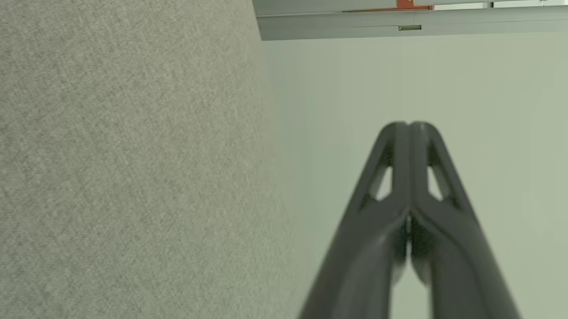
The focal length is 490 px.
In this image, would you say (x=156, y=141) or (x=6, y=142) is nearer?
(x=6, y=142)

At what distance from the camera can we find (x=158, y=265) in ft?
0.907

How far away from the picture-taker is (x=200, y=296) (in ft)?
1.036

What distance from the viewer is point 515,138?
77.5 centimetres

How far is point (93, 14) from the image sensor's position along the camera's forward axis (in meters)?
0.228

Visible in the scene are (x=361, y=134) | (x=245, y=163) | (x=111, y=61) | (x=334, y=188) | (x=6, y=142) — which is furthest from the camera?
(x=334, y=188)

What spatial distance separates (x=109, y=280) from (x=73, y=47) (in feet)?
0.339

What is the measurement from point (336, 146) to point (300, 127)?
71 millimetres

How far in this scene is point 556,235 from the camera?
2.878ft

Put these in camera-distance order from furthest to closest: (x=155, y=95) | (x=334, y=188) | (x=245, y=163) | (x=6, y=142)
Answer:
(x=334, y=188) → (x=245, y=163) → (x=155, y=95) → (x=6, y=142)

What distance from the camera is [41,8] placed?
20.2cm

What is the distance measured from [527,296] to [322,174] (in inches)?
20.62

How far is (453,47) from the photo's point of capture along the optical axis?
27.96 inches

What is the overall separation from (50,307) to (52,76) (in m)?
0.089

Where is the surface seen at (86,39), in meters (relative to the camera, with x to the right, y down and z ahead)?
(-0.082, -0.052, 0.224)

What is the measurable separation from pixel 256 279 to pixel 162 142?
0.544 feet

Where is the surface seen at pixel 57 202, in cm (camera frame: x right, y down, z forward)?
(-8.6, 1.6, 21.3)

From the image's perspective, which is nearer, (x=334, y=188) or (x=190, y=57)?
(x=190, y=57)

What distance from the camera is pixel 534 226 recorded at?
0.877 meters

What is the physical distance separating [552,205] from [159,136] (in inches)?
31.55

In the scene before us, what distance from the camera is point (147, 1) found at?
10.39 inches

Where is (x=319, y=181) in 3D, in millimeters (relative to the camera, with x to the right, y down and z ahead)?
(70, 40, 920)

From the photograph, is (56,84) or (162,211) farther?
(162,211)
